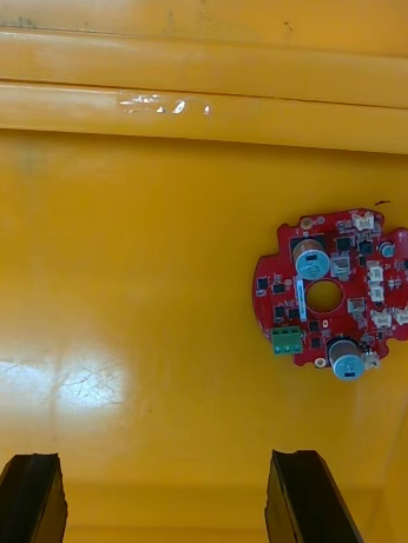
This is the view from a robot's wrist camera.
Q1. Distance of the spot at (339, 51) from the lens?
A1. I'd estimate 0.209 metres.

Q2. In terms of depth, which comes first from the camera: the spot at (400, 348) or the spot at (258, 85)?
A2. The closer one is the spot at (258, 85).

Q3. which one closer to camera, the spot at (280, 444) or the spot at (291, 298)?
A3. the spot at (291, 298)

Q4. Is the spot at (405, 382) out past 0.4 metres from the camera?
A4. No.

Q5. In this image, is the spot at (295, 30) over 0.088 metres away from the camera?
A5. Yes.

